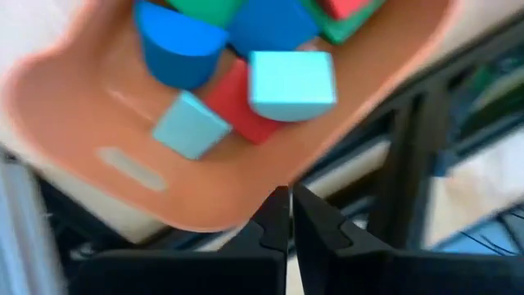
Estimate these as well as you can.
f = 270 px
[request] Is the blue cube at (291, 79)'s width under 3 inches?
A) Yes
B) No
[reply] A) Yes
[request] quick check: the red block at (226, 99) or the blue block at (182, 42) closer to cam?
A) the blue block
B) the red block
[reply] A) the blue block
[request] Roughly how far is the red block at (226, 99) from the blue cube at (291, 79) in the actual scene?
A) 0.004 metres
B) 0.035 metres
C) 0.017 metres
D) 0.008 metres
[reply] B) 0.035 metres
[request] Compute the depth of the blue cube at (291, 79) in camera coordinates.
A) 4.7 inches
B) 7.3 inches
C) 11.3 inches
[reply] A) 4.7 inches
